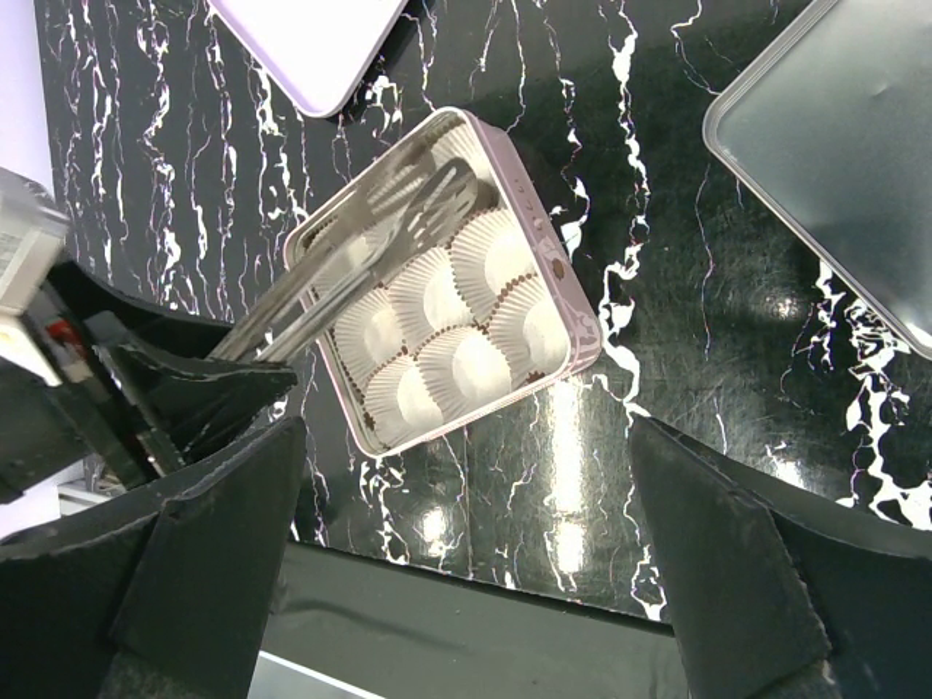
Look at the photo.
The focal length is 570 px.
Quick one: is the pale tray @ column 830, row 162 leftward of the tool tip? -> No.
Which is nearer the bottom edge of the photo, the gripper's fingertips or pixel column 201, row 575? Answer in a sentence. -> Pixel column 201, row 575 is nearer the bottom of the photo than the gripper's fingertips.
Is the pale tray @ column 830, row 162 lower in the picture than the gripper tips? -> No.
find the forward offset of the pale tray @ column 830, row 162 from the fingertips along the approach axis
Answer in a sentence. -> Looking down the gripper's axis, the fingertips are behind the pale tray @ column 830, row 162 by 7.4in.
